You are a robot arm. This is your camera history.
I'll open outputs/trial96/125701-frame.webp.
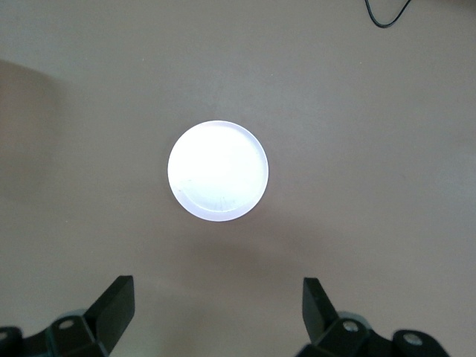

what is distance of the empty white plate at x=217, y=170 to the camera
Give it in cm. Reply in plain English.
53.7 cm.
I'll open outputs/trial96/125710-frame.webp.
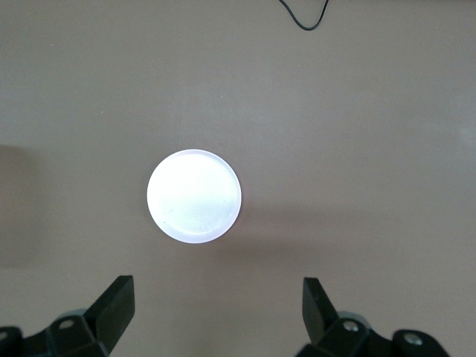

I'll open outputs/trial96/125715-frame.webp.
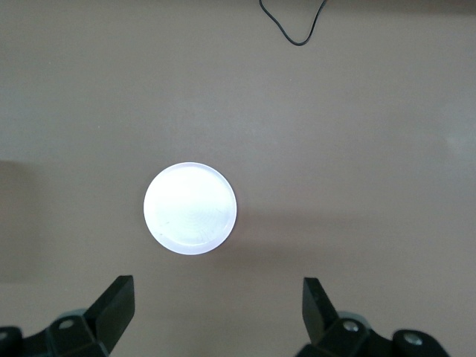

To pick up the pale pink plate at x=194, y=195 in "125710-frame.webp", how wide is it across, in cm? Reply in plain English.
Just about 18.7 cm.
